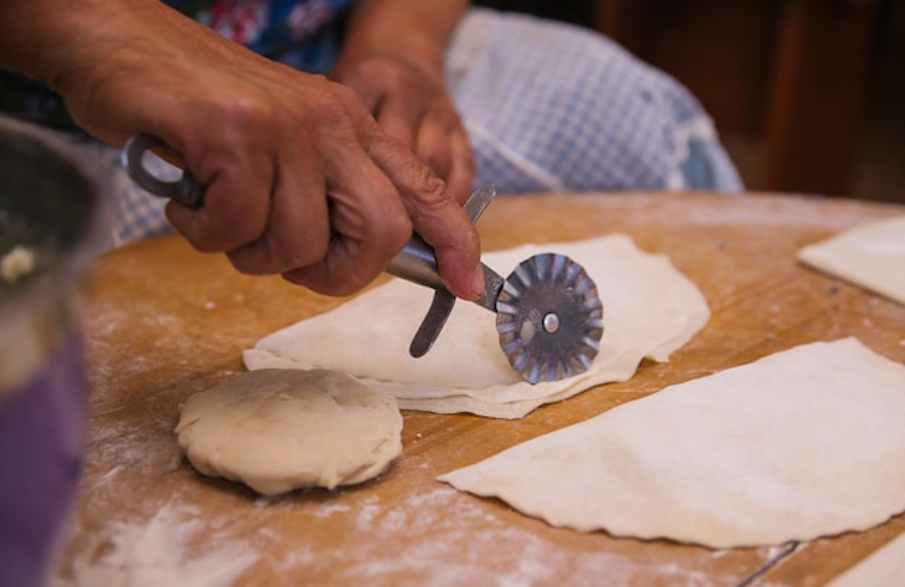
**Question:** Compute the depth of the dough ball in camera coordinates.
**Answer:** 52.9 cm.

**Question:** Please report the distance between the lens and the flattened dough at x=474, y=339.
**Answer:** 61.8 cm.

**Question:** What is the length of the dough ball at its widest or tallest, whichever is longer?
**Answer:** 7.8 cm.

